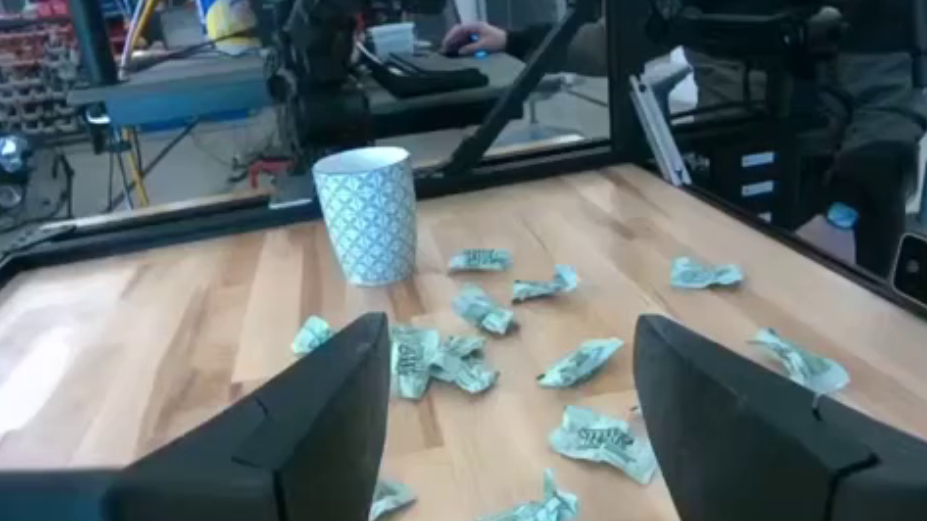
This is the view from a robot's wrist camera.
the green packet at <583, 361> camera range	15.1 inches
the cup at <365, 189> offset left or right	3.2 inches left
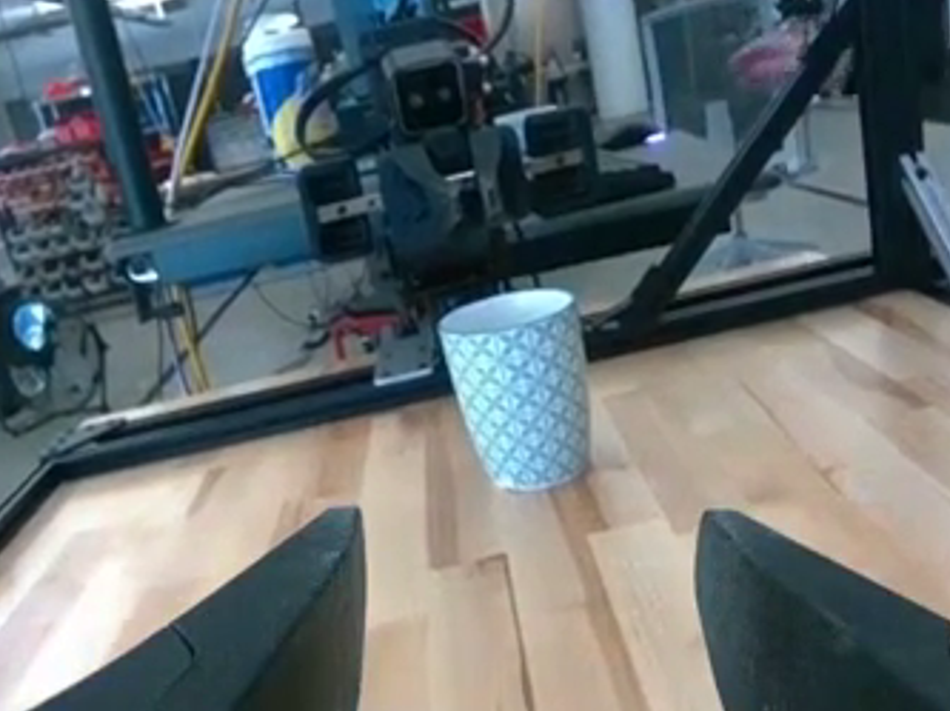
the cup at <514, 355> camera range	17.4 inches
